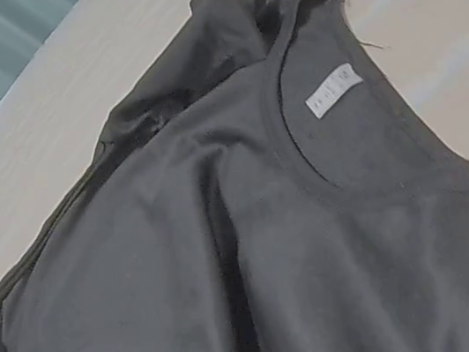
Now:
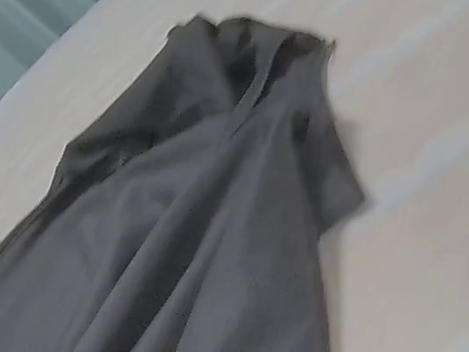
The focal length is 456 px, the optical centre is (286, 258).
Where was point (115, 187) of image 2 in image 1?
[161, 144]
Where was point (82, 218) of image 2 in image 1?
[132, 179]
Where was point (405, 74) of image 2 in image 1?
[415, 4]
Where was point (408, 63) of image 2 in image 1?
out of view
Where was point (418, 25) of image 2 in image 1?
out of view
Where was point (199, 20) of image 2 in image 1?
out of view
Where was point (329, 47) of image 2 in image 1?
out of view
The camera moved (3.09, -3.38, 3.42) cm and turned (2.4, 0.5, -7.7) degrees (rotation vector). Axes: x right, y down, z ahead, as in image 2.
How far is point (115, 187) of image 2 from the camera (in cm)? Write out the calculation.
Match in image 1: (161, 144)
Lens distortion: too large to triangulate
Depth: about 28.8 cm
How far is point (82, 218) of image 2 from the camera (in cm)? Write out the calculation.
Match in image 1: (132, 179)
Lens distortion: too large to triangulate
Depth: about 29.8 cm
